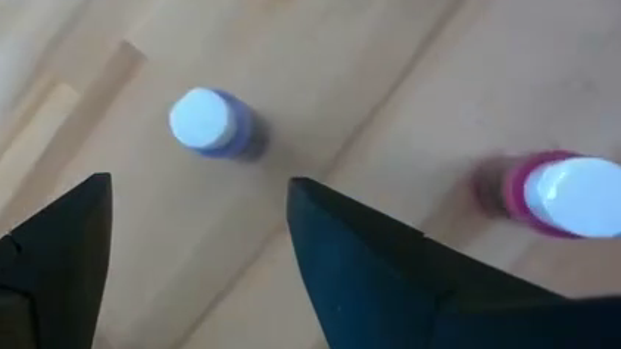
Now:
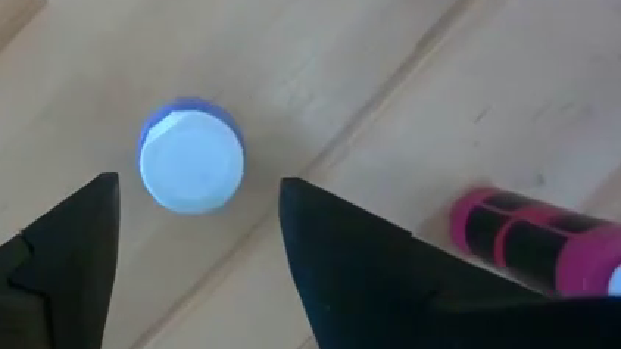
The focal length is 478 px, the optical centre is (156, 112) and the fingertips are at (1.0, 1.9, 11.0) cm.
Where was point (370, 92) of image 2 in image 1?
[379, 93]
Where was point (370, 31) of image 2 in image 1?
[374, 47]
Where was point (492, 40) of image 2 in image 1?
[483, 37]
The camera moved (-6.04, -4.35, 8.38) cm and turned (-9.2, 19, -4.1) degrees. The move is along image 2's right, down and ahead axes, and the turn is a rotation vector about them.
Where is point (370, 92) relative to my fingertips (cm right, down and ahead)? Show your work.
Same point in image 1: (379, 93)
Lens distortion: small
Without the rotation = (379, 93) rotated by (9.2, -19, 4.1) degrees = (212, 29)
Parallax in x = 212 − 370 = -158 px
Pixels from centre = 212 − 156 = 56 px
Depth = (focal length × move right − pixels from centre × move ahead) ÷ parallax = (478 × (-6.04) − 56 × 8.38) ÷ (-158) = (-2887.12 − 469.28) ÷ (-158) = -3356.4 ÷ (-158) = 21.2 cm
Right of the camera = (x − centre x) × depth ÷ focal length = (370 − 156) × 21.2 ÷ 478 = 9.5 cm
Down from the camera = (y − centre y) × depth ÷ focal length = (92 − 112) × 21.2 ÷ 478 = -0.9 cm
From the fingertips = (right, down, depth) − fingertips = (9.5, -0.9, 21.2) − (1.0, 1.9, 11.0) = (8.5, -2.8, 10.2) cm
If I closed now, would that point be between the fingertips? no
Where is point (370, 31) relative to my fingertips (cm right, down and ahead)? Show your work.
Same point in image 1: (374, 47)
Lens distortion: small
Without the rotation = (374, 47) rotated by (9.2, -19, 4.1) degrees = (212, -15)
Parallax in x = 212 − 370 = -158 px
Pixels from centre = 212 − 156 = 56 px
Depth = (focal length × move right − pixels from centre × move ahead) ÷ parallax = (478 × (-6.04) − 56 × 8.38) ÷ (-158) = (-2887.12 − 469.28) ÷ (-158) = -3356.4 ÷ (-158) = 21.2 cm
Right of the camera = (x − centre x) × depth ÷ focal length = (370 − 156) × 21.2 ÷ 478 = 9.5 cm
Down from the camera = (y − centre y) × depth ÷ focal length = (31 − 112) × 21.2 ÷ 478 = -3.6 cm
From the fingertips = (right, down, depth) − fingertips = (9.5, -3.6, 21.2) − (1.0, 1.9, 11.0) = (8.5, -5.5, 10.2) cm
If I closed now, would that point be between the fingertips? no
